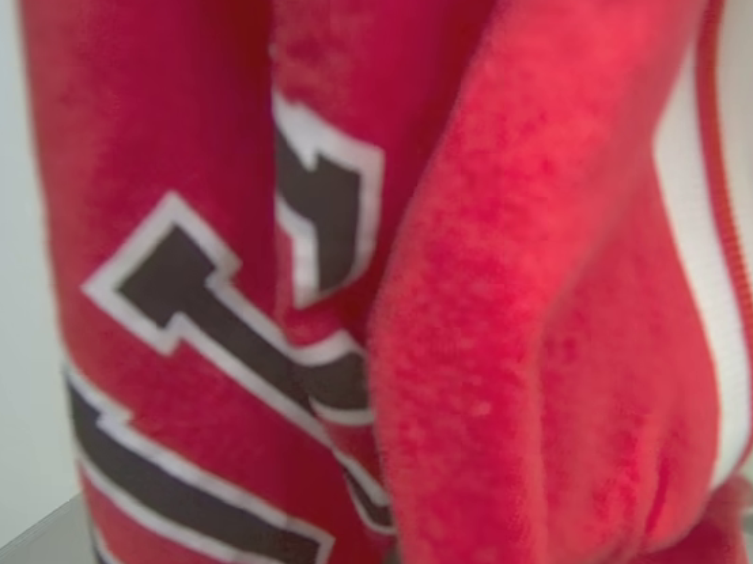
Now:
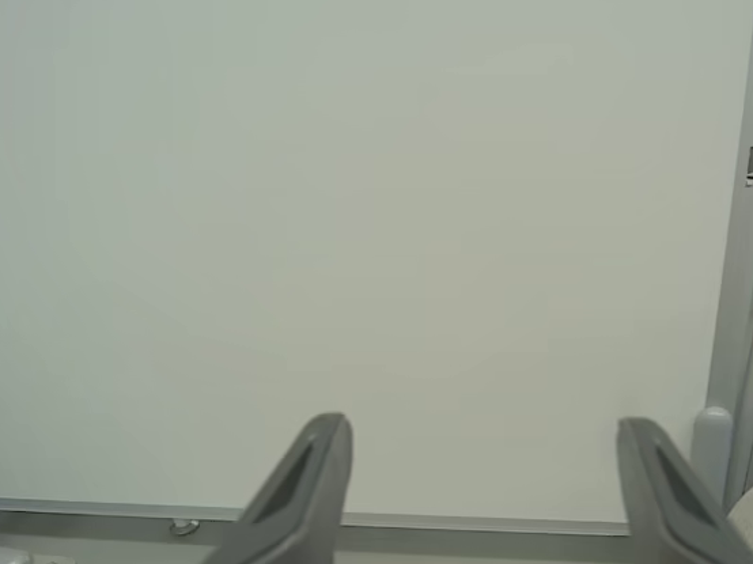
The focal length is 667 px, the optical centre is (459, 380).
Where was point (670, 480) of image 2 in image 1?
on the gripper
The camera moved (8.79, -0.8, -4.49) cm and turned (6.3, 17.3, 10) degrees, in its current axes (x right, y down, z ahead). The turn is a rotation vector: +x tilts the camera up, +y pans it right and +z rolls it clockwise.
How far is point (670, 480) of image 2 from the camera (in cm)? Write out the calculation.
Match in image 1: it moves with the camera, so can't triangulate
Estimated depth ≈ 9.4 cm
